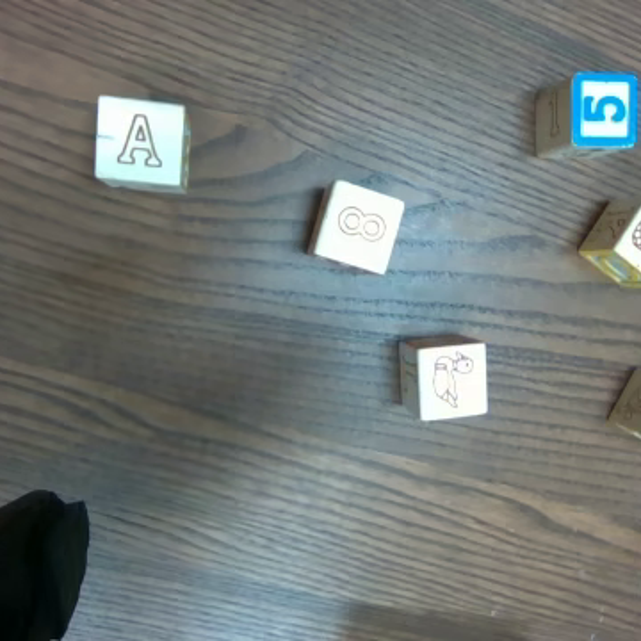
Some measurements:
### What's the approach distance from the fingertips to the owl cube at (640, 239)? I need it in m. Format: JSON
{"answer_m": 0.170}

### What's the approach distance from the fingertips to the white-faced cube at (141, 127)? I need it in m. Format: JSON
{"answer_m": 0.147}

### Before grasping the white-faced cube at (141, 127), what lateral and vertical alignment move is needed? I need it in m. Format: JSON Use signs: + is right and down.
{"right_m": -0.076, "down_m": -0.044}

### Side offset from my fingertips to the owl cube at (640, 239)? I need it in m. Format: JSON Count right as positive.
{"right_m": 0.126}

